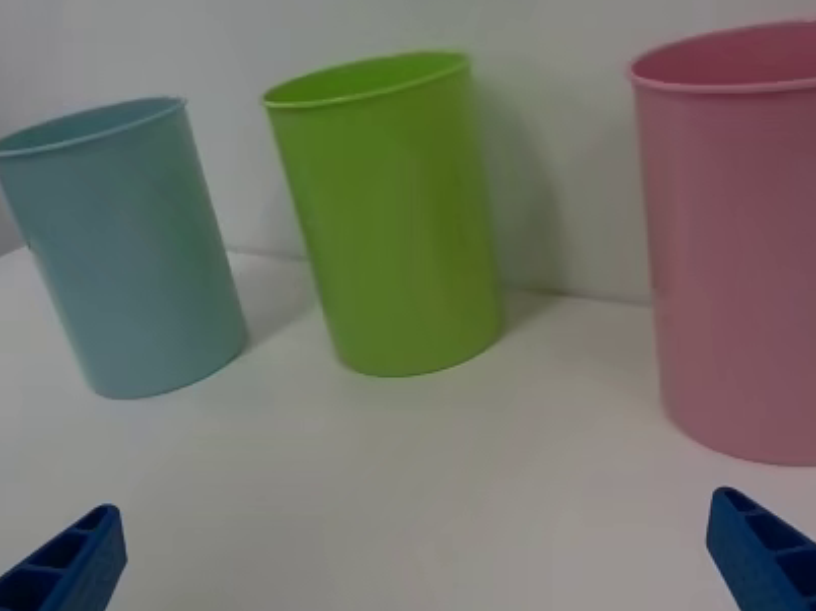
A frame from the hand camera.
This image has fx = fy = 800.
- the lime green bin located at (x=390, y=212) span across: 14 centimeters
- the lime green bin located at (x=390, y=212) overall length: 25 centimeters
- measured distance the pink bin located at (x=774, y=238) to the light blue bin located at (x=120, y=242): 45 centimeters
